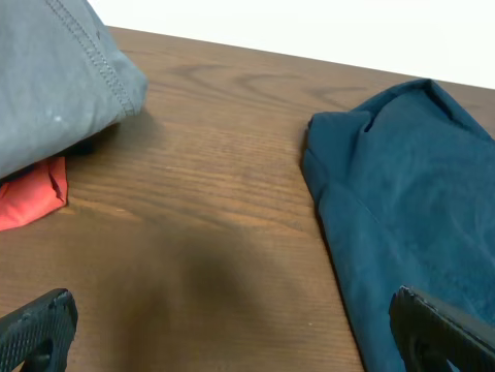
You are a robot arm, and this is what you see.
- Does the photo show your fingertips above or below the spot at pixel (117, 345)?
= above
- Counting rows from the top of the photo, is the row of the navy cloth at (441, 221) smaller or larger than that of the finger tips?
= smaller
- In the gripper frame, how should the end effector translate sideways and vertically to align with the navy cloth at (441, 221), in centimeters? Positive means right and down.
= (21.5, 11.3)
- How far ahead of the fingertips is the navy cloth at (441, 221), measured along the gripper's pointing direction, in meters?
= 0.224
